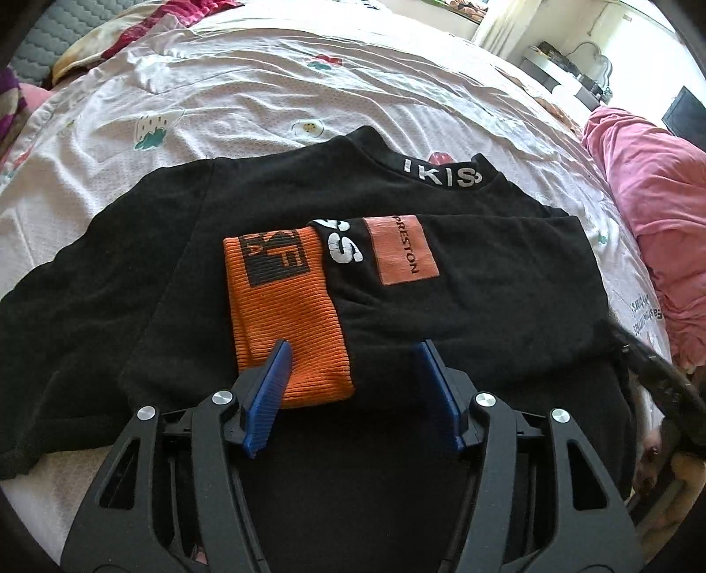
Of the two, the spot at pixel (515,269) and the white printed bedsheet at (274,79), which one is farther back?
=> white printed bedsheet at (274,79)
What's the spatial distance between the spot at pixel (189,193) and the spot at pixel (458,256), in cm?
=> 18.1
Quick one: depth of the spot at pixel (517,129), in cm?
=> 36.8
